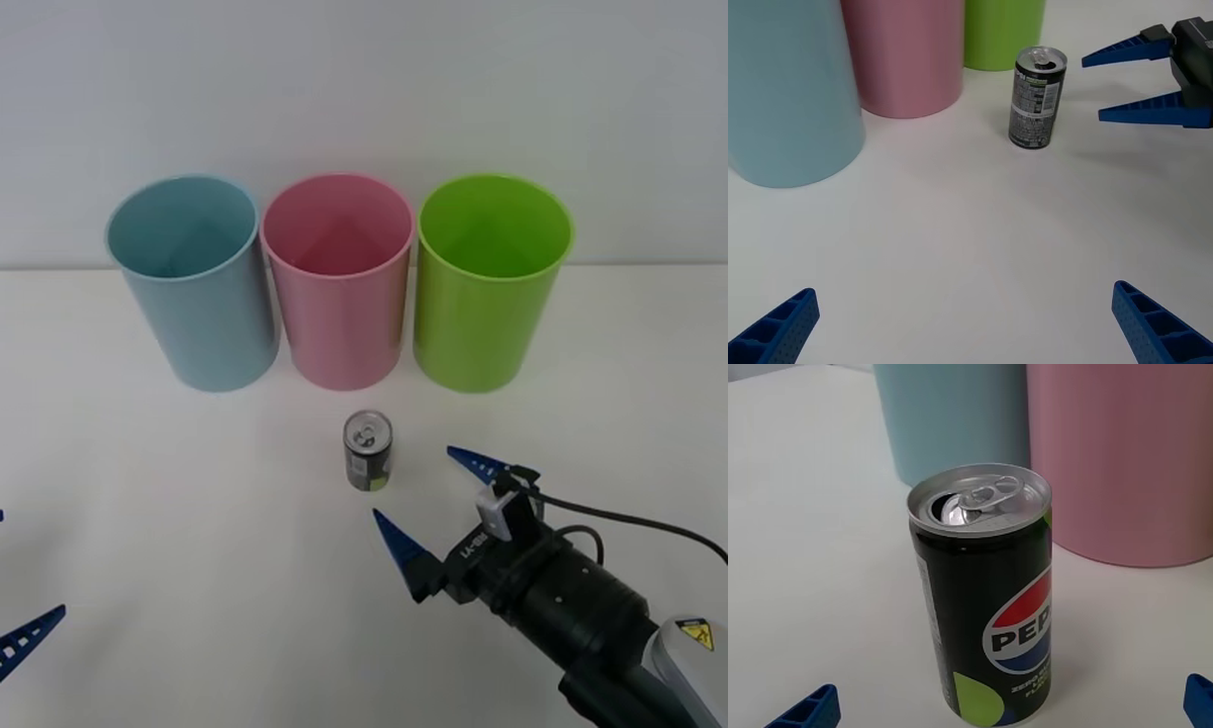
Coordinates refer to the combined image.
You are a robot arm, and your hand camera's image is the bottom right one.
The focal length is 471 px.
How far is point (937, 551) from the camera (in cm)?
15.2
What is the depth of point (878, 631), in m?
0.26
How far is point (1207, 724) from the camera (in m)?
0.13
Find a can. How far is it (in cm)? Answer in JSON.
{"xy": [981, 595], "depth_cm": 15.8}
